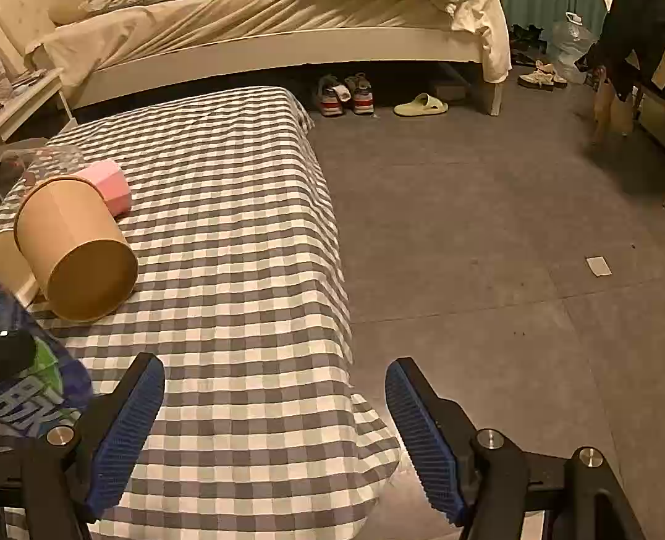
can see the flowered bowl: No
camera proximity the surface at (262, 7) vs the brown cup near (73, 251): The brown cup near (73, 251)
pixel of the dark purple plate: Not in the image
